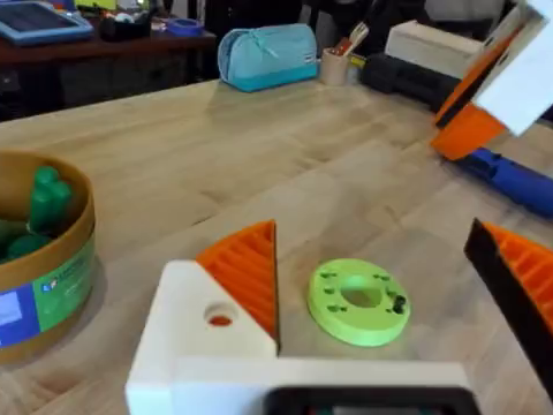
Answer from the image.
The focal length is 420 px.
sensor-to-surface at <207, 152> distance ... 0.57 m.
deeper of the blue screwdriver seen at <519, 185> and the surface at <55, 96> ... The surface at <55, 96>.
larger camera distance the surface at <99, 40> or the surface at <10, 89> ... The surface at <10, 89>.
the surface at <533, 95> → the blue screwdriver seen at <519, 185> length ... 0.38 m.
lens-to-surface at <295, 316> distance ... 0.36 m.
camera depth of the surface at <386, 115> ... 0.76 m.
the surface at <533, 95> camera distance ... 0.23 m.
